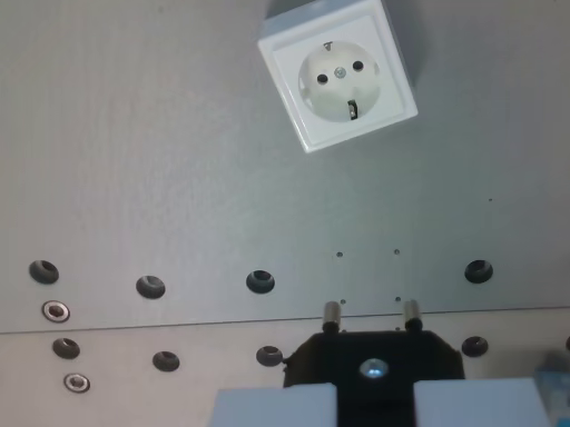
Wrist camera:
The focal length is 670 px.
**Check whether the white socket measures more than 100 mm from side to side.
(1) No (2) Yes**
1

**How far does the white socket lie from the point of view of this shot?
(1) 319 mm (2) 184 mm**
1

